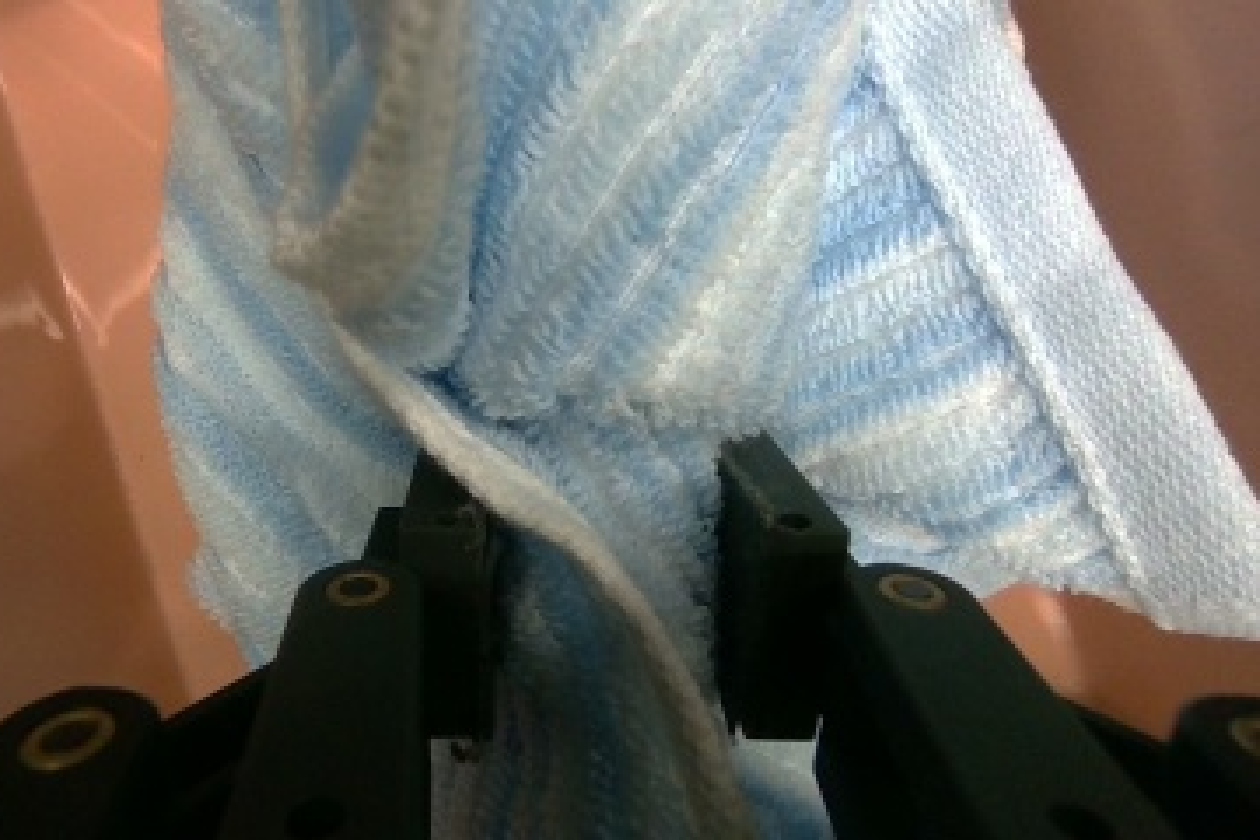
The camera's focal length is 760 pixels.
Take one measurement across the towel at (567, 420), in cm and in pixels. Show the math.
Actual span ~ 13.3 cm
Edge pixels: (166, 420), (1212, 420)
Span in the image = 1212 - 166 = 1046 px
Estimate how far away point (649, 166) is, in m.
0.08
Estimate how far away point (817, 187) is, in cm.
8.8
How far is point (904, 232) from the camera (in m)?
0.09
